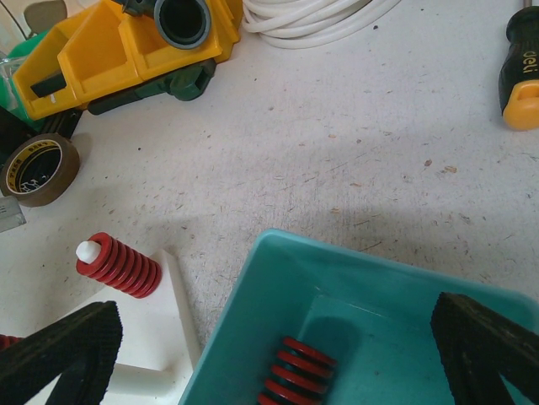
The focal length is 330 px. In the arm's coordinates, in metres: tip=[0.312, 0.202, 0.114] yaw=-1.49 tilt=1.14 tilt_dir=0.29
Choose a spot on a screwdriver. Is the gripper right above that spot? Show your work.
Screwdriver: at (519, 75)
Where the gripper would land: (349, 368)
Gap right in the picture ≈ 0.127 m
Gap up in the picture ≈ 0.143 m
Picture right, in the arm's axes = (cos(yaw), sin(yaw)) = (cos(-1.49), sin(-1.49)) = (0.081, -0.997)
Picture up, in the arm's axes = (-sin(yaw), cos(yaw)) = (0.997, 0.081)
Move = gap right · picture right + gap up · picture up = 0.127 · (0.081, -0.997) + 0.143 · (0.997, 0.081) = (0.153, -0.115) m
Goal = tip + move = (0.312, 0.202) + (0.153, -0.115) = (0.465, 0.087) m
Distance to move = √(0.153² + (-0.115)²) = 0.191 m
Lined up (within 0.02 m)? 0.191 ≥ 0.02, so no
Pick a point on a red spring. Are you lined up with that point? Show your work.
Red spring: at (126, 270)
Where the gripper would land: (349, 368)
Gap right in the picture ≈ -0.132 m
Gap up in the picture ≈ 0.060 m
Picture right, in the arm's axes = (cos(yaw), sin(yaw)) = (cos(-1.49), sin(-1.49)) = (0.081, -0.997)
Picture up, in the arm's axes = (-sin(yaw), cos(yaw)) = (0.997, 0.081)
Move = gap right · picture right + gap up · picture up = -0.132 · (0.081, -0.997) + 0.060 · (0.997, 0.081) = (0.049, 0.136) m
Goal = tip + move = (0.312, 0.202) + (0.049, 0.136) = (0.361, 0.338) m
Distance to move = √(0.049² + 0.136²) = 0.145 m
Lined up (within 0.02 m)? 0.145 ≥ 0.02, so no
